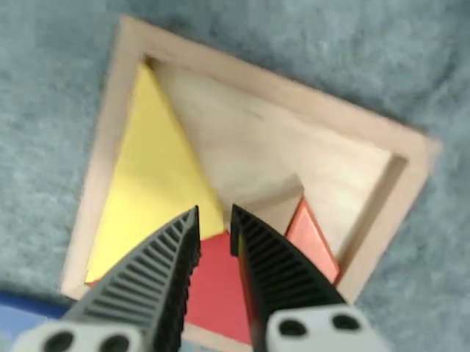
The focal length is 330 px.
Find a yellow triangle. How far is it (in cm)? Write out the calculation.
Position in the image: (158, 181)
Edges: (114, 172), (216, 198)
Span in pixels = sqrt((216 - 114)**2 + (198 - 172)**2) = 105 px
Actual span ~ 4.2 cm
Distance = focal length * actual span / span in pixels = 330 * 4.2 / 105 = 13.2 cm
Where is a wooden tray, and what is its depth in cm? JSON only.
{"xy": [260, 128], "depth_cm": 12.4}
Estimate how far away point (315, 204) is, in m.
0.134
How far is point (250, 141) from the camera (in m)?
0.126
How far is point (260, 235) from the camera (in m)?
0.107
